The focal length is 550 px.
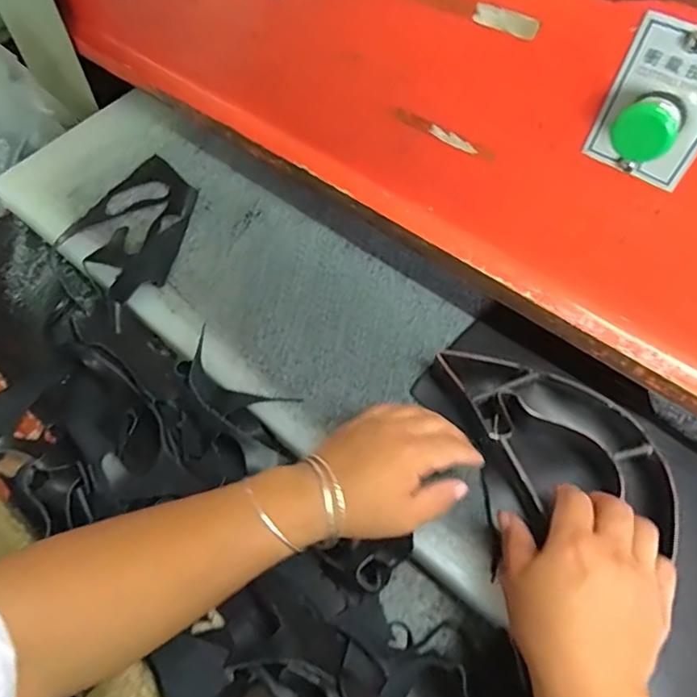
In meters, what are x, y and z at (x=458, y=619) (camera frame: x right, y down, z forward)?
(0.086, 0.215, 0.441)

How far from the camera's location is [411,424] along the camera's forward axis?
0.403m

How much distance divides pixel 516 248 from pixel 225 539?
1.048ft

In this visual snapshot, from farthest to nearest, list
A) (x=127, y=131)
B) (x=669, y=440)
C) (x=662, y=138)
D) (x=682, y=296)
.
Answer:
(x=127, y=131)
(x=669, y=440)
(x=682, y=296)
(x=662, y=138)

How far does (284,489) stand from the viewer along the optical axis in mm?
372

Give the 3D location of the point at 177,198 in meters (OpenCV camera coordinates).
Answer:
(-0.194, -0.168, 0.611)

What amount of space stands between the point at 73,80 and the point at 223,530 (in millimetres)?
966

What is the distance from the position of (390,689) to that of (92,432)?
0.366 meters

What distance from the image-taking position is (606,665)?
0.301 meters

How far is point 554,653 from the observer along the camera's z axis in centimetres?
31.4

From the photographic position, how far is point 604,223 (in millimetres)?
411

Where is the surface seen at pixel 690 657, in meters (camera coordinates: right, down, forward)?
(0.239, 0.218, 0.403)

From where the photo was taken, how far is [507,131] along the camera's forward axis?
1.346ft

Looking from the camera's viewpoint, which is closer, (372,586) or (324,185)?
(372,586)

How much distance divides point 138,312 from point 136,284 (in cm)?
2.9

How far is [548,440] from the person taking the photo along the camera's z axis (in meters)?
0.479

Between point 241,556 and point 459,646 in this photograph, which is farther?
point 459,646

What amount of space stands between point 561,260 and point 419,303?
0.474ft

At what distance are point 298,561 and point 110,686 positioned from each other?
156mm

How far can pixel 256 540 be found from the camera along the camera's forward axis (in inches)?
14.06

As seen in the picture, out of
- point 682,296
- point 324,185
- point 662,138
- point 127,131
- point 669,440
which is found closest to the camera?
point 662,138

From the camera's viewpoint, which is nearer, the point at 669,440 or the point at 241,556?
the point at 241,556

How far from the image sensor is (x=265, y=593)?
1.350ft
